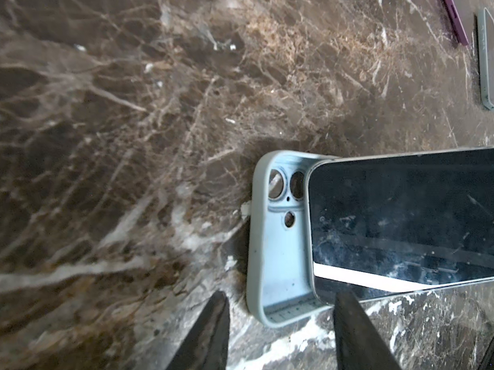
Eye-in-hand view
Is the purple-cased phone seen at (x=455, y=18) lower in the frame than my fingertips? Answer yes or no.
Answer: No.
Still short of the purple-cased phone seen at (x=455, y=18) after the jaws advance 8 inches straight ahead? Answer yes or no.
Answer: Yes.
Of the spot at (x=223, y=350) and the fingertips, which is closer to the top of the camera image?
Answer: The fingertips.
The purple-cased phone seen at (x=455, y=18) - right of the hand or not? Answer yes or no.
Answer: Yes.
